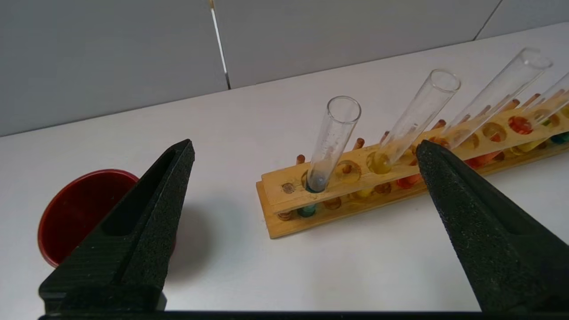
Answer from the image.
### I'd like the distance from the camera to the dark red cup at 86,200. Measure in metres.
0.252 metres

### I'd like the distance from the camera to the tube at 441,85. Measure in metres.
0.171 metres

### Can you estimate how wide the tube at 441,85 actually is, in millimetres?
17 millimetres

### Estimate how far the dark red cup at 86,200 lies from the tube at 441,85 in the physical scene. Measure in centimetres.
29.4 centimetres

